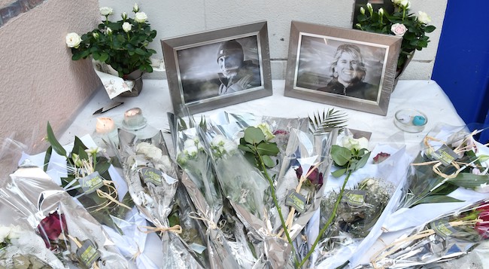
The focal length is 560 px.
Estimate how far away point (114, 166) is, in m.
1.28
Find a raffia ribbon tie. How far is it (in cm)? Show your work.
Location: (161, 229)
Edge pixels: (138, 228), (182, 230)
Span in the image = √((182 - 138)² + (230 - 228)²) = 44 px
Actual span ≈ 9.0 cm
Depth = focal length × actual span / span in the image = 560 × 9.0 / 44 = 114.5 cm
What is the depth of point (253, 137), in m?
1.26
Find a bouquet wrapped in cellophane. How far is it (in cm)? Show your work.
Location: (88, 178)
Edge pixels: (47, 129), (124, 217)
Span in the image = √((124 - 47)² + (217 - 129)²) = 117 px
Actual span ≈ 25.5 cm
Depth = focal length × actual span / span in the image = 560 × 25.5 / 117 = 122.1 cm
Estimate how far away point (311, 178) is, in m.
1.19
